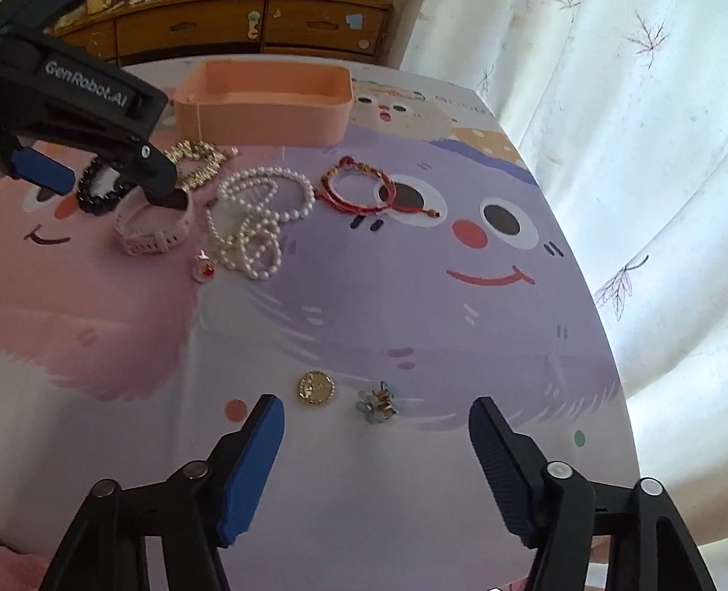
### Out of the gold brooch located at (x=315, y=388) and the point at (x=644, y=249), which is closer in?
the gold brooch located at (x=315, y=388)

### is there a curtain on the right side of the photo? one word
Yes

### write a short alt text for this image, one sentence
Robot grippers over a cartoon-print tablecloth with assorted jewelry and a peach-colored bin.

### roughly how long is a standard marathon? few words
About 42.2 km

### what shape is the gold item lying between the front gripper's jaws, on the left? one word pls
Round

